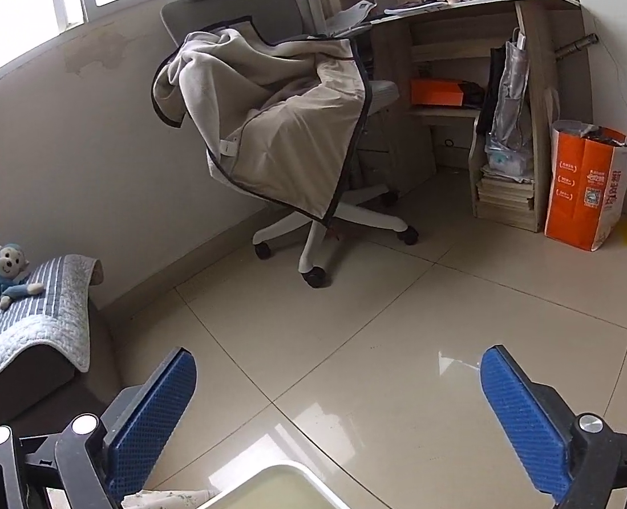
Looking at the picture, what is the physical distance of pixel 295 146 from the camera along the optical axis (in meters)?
0.76

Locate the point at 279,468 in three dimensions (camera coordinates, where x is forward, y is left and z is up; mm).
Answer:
(324, 40, -226)

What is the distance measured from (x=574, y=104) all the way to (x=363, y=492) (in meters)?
1.21

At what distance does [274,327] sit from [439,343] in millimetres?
433

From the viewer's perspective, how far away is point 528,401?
0.07m

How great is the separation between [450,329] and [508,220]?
18.93 inches

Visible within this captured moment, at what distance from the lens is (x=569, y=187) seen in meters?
0.75

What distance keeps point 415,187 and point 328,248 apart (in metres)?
0.51

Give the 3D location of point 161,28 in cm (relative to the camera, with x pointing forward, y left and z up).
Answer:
(99.1, 56.3, 80.5)

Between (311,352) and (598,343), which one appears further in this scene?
(311,352)

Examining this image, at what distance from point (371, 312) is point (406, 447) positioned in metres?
0.38

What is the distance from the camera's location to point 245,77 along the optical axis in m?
0.82

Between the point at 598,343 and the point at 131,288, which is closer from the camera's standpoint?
the point at 598,343

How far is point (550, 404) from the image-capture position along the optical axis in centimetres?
6.9

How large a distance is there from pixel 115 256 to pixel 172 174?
363 millimetres

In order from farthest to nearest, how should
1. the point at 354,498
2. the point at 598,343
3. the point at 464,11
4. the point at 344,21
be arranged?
the point at 344,21
the point at 464,11
the point at 598,343
the point at 354,498

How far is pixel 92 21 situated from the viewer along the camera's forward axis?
0.83 metres

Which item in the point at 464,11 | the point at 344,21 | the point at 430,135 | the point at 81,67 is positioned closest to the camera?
the point at 464,11

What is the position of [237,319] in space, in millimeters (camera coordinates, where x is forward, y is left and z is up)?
(1010, 224, -190)

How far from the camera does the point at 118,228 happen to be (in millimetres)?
1123

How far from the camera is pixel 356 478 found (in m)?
0.53

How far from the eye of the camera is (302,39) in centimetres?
89.6

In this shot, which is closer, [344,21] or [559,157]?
[559,157]
